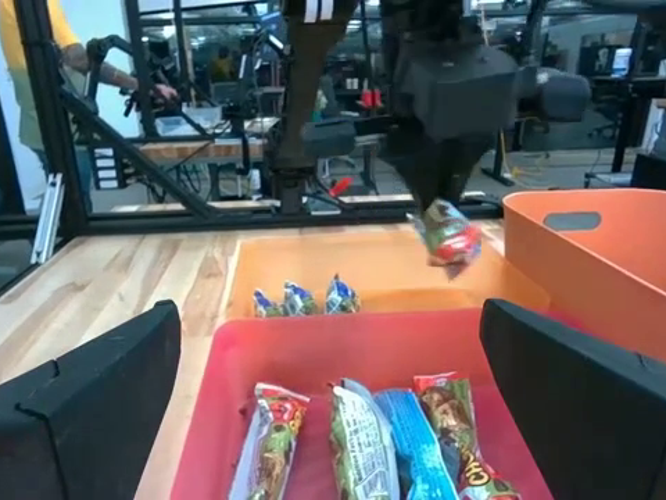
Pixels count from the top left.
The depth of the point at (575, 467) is 8.1 centimeters.
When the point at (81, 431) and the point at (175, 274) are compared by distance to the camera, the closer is the point at (81, 431).
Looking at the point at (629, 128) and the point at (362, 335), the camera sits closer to the point at (362, 335).
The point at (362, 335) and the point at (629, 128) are 452.4 centimeters apart.
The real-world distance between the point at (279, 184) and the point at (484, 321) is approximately 66.0 centimeters.
